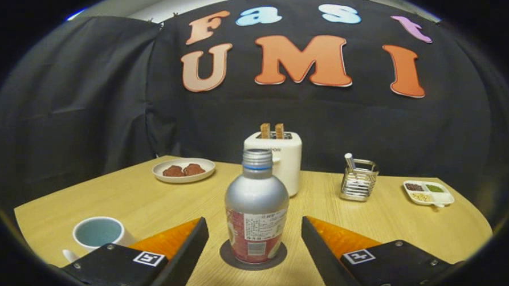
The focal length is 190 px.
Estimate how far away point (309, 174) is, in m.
0.589
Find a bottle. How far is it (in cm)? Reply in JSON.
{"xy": [257, 209], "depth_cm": 18.0}
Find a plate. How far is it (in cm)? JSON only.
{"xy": [183, 170], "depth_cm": 58.6}
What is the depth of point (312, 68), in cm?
59.2
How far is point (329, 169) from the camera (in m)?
0.693
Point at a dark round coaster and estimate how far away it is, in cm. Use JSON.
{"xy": [228, 258], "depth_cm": 24.1}
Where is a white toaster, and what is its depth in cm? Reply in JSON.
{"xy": [280, 158], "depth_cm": 40.2}
